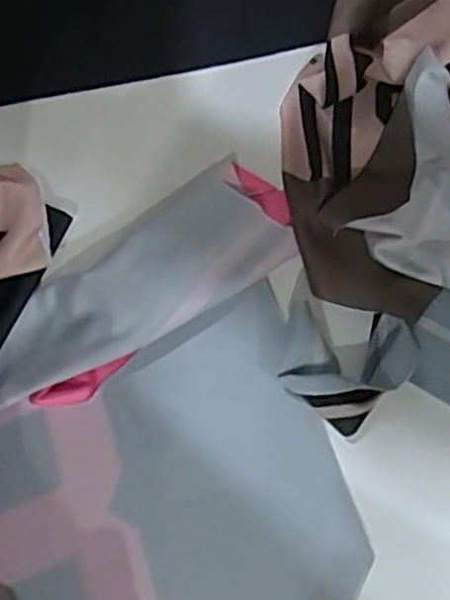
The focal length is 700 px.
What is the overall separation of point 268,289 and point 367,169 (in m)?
0.12

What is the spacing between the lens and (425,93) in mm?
539

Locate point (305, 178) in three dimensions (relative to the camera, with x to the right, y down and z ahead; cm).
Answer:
(6.3, -9.5, 54.6)

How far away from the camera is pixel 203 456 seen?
0.51 m

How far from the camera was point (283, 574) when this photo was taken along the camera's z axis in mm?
493

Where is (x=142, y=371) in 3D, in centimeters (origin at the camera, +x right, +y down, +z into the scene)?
(-5.6, 4.6, 52.6)

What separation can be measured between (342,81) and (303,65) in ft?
0.14

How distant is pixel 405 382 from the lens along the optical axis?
20.03 inches

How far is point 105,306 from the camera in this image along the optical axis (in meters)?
0.53

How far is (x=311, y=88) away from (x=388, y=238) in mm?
143

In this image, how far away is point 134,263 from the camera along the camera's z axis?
533 millimetres

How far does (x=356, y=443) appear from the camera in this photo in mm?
510

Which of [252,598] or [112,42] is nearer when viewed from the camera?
[252,598]

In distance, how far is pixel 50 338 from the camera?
1.766ft

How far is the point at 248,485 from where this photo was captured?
1.662 ft

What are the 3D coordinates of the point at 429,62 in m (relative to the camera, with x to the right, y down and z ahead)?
(0.166, -0.189, 0.533)

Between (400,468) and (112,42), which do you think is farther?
(112,42)

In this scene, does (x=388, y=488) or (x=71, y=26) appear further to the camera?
(x=71, y=26)

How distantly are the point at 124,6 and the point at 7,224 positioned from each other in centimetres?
28.9

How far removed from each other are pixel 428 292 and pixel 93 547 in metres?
0.28

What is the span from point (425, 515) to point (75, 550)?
0.23 metres
